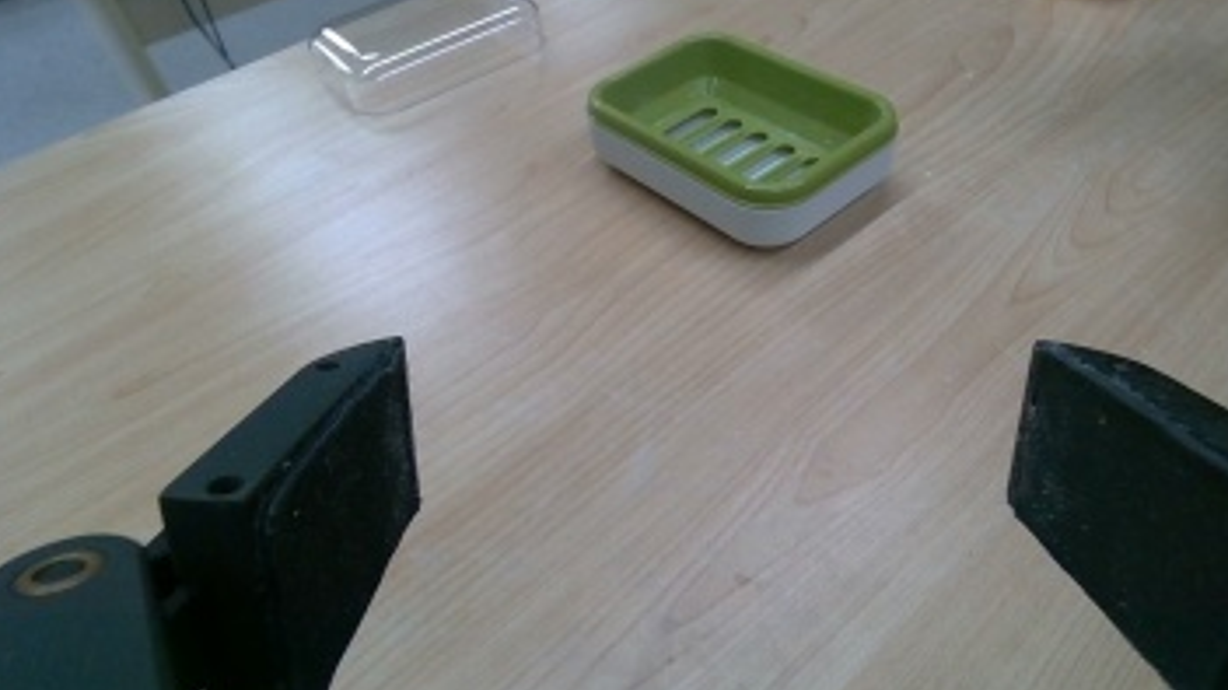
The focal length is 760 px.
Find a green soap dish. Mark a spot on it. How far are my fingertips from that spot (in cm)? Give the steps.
Where the fingertips would meet: at (704, 381), depth ≈ 11.2 cm
Green soap dish: at (743, 127), depth ≈ 37.8 cm
Ahead = object depth - fingertip depth = 37.8 - 11.2 = 26.6 cm
Right of the fingertips ≈ 4.3 cm
Down from the fingertips ≈ -12.2 cm
Distance = √(ahead² + right² + down²) = √(26.6² + 4.3² + (-12.2)²) = 29.6 cm
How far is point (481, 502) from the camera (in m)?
0.26
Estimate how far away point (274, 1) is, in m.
1.48
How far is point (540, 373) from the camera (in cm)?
29.8
